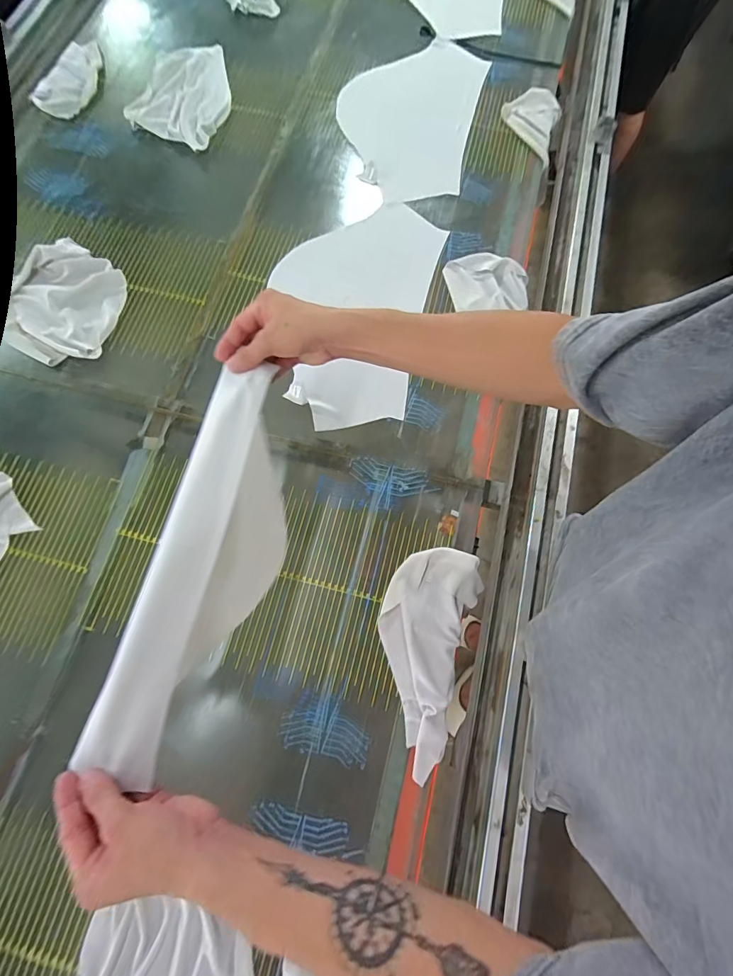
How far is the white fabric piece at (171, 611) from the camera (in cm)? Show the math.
Opposite edges: (273, 365), (114, 779)
Actual span ≈ 55.0 cm
Span in the image = √((273 − 114)² + (779 − 365)²) = 443 px
Focal length ≈ 410 px
Depth = focal length × actual span ÷ span in the image = 410 × 55.0 ÷ 443 = 50.9 cm
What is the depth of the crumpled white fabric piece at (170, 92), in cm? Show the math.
Opposite edges: (124, 107), (231, 107)
Actual span ≈ 23.1 cm
Span in the image = 231 − 124 = 107 px
Depth = focal length × actual span ÷ span in the image = 410 × 23.1 ÷ 107 = 88.5 cm
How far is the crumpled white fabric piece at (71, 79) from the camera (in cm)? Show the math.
Opposite edges: (97, 41), (41, 111)
Actual span ≈ 19.4 cm
Span in the image = √((97 − 41)² + (111 − 41)²) = 90 px
Depth = focal length × actual span ÷ span in the image = 410 × 19.4 ÷ 90 = 88.4 cm
